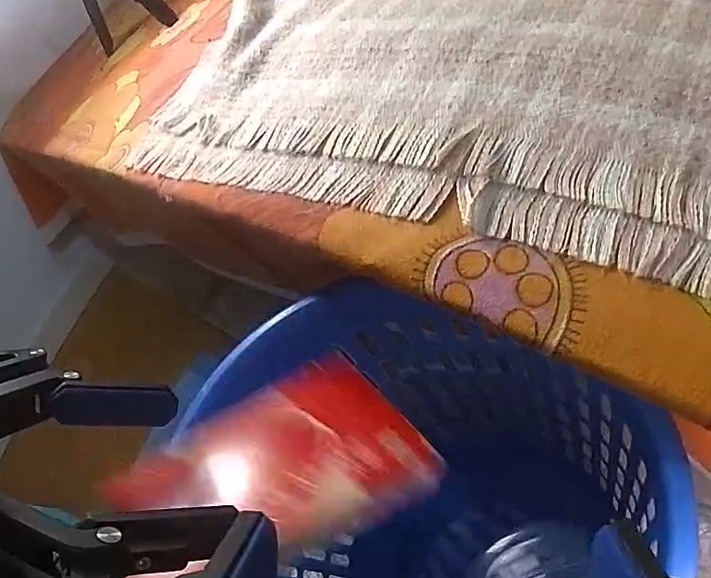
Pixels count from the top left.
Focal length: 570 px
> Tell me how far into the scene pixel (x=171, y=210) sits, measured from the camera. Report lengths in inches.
13.0
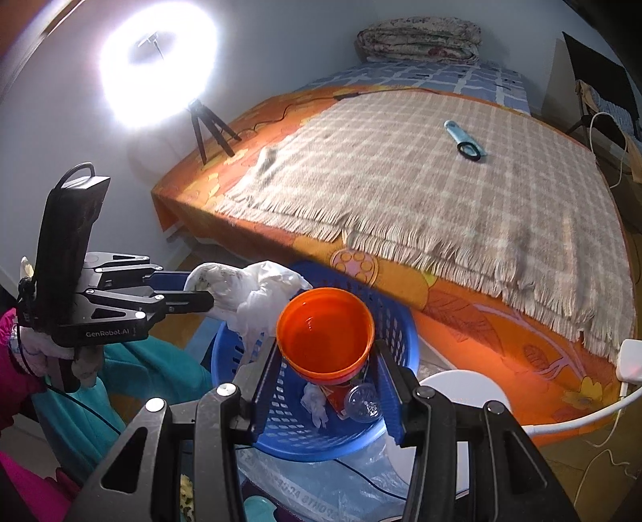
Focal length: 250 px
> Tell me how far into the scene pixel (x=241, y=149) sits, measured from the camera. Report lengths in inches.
20.4
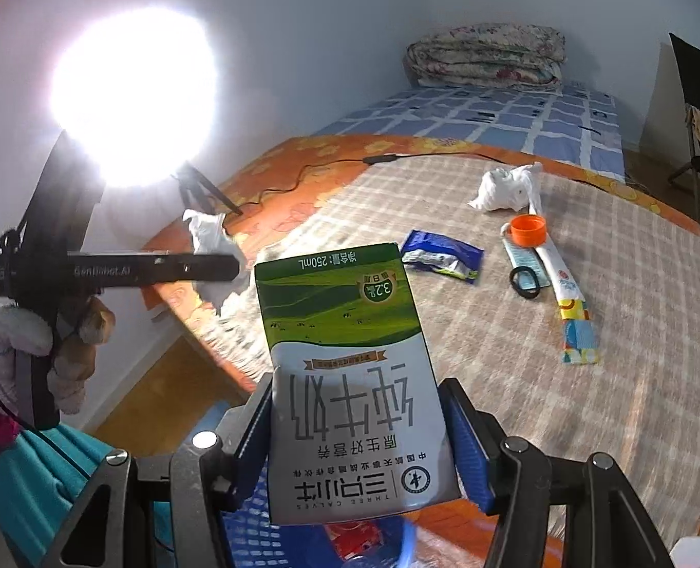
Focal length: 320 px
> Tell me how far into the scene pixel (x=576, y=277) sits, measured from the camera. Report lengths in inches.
11.8
